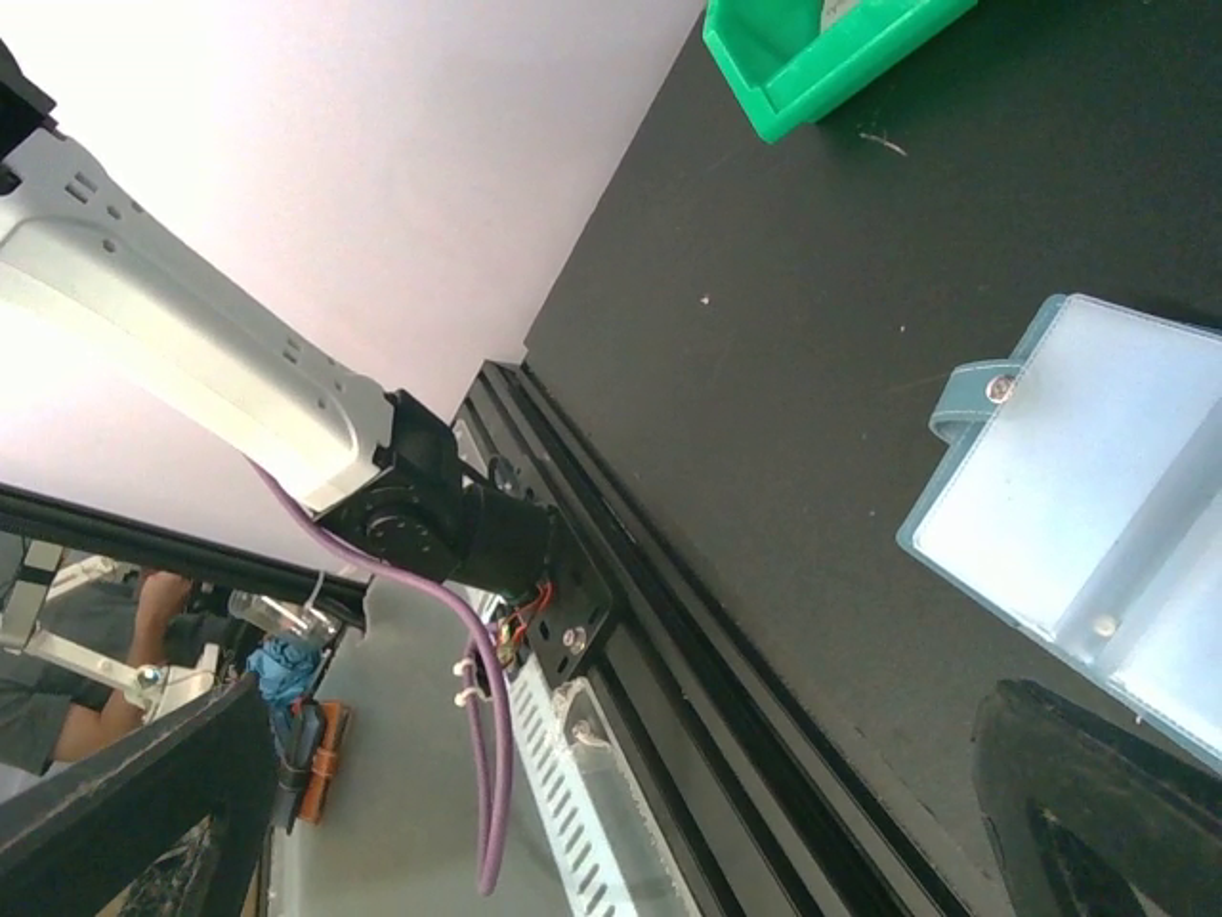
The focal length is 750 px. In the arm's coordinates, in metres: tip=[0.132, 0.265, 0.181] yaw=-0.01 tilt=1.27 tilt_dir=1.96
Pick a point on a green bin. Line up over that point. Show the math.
Green bin: at (766, 37)
Spot straight below the gripper: (1190, 857)
Gap right in the picture ≈ -0.030 m
Gap up in the picture ≈ 0.409 m
Picture right, in the arm's axes = (cos(yaw), sin(yaw)) = (cos(-0.01), sin(-0.01)) = (1.000, -0.010)
Picture up, in the arm's axes = (-sin(yaw), cos(yaw)) = (0.010, 1.000)
Move = gap right * picture right + gap up * picture up = -0.030 * (1.000, -0.010) + 0.409 * (0.010, 1.000) = (-0.026, 0.409) m
Goal = tip + move = (0.132, 0.265) + (-0.026, 0.409) = (0.106, 0.674) m
Distance to move = sqrt((-0.026)^2 + 0.409^2) = 0.410 m
Already lined up (within 0.02 m)? 0.410 >= 0.02, so no
